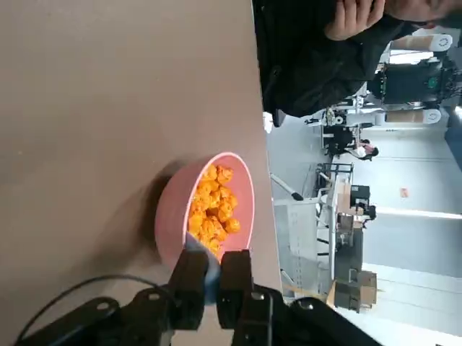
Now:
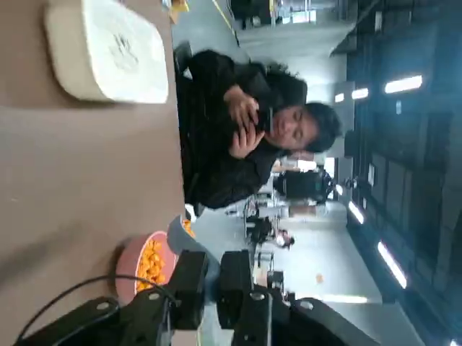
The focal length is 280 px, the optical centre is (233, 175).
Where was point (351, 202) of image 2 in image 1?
[457, 106]
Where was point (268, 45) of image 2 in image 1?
out of view
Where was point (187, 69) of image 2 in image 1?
out of view
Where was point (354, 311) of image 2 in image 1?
[442, 228]
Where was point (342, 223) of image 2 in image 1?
[441, 131]
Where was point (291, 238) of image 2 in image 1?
[375, 149]
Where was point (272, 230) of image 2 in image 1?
[353, 140]
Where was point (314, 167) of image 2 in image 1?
[430, 56]
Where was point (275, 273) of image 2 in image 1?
[360, 188]
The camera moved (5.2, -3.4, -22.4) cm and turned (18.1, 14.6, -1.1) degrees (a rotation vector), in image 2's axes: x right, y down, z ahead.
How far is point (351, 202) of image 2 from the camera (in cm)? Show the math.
Same point in image 1: (457, 106)
Lens distortion: small
Without the rotation = (457, 106) rotated by (-18.1, -14.6, 1.1) degrees = (355, 203)
Shift in x = 355 - 351 = 4 px, too small to triangulate
Depth ≈ 728.6 cm
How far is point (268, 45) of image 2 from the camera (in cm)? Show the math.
Same point in image 1: out of view, so can't triangulate
Depth ≈ 645.4 cm
